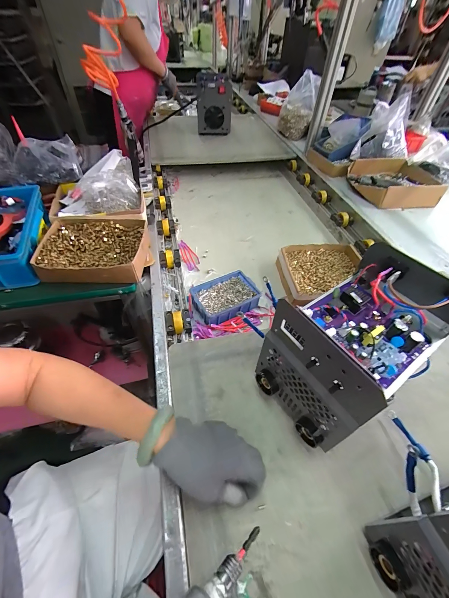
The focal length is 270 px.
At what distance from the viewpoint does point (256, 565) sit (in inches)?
11.77

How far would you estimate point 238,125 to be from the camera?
1.256m

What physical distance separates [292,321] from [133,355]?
0.700 m

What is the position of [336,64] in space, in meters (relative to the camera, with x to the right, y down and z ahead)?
(0.373, -0.780, 0.881)

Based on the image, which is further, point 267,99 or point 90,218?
point 267,99

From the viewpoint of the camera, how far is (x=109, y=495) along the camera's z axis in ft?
1.334

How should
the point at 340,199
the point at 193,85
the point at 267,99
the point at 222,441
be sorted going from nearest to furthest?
the point at 222,441
the point at 340,199
the point at 267,99
the point at 193,85

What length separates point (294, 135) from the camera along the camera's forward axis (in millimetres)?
1194

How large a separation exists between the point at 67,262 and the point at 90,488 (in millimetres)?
416

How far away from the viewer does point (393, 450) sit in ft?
1.251

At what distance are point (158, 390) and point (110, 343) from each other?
1.496 ft

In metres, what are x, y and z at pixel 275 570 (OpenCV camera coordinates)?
(0.057, 0.305, 0.297)

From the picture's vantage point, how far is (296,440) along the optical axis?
38.5 cm

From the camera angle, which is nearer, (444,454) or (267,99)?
(444,454)

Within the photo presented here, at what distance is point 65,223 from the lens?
2.062ft

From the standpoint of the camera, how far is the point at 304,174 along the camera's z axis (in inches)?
39.89

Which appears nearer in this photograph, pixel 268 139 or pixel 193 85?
pixel 268 139

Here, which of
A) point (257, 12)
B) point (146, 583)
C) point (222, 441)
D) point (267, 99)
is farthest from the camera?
point (257, 12)

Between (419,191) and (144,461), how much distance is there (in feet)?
3.201

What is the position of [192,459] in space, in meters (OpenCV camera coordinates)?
(-0.036, 0.181, 0.298)

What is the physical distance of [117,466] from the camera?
43.7 cm

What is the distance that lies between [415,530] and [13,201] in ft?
3.026

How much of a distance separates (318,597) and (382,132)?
1161 mm
